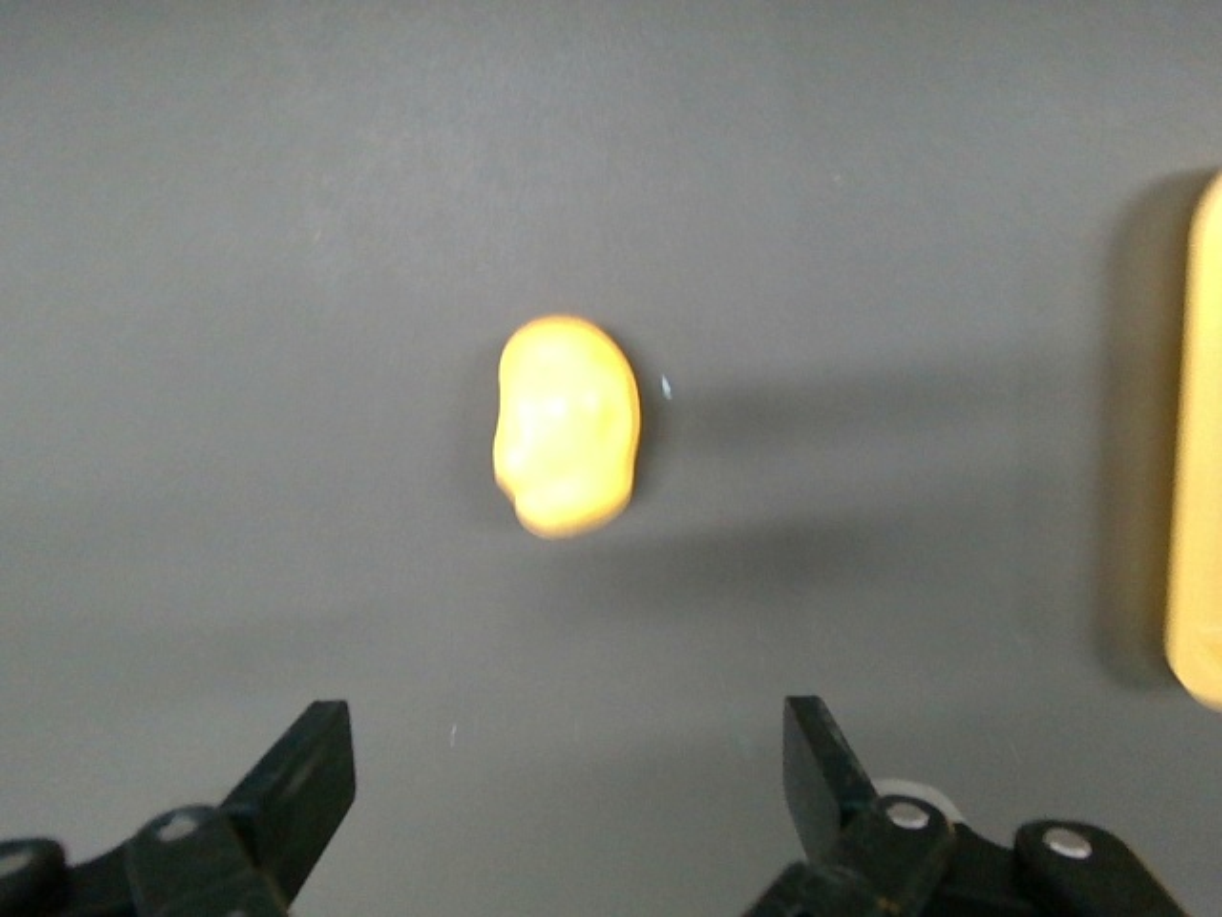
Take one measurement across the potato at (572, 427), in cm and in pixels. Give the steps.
Physical size ≈ 6.2 cm
Opposite edges: (497, 421), (640, 434)
Apparent size = √((640 - 497)² + (434 - 421)²) = 144 px
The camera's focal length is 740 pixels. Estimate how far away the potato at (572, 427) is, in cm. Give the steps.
Distance from the camera = focal length × physical size / apparent size = 740 × 6.2 / 144 = 31.9 cm
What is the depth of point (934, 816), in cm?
10.5
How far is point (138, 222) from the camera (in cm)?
33.7
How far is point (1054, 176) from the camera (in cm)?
33.1
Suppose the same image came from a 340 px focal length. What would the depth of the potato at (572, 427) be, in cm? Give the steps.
Distance from the camera = focal length × physical size / apparent size = 340 × 6.2 / 144 = 14.6 cm
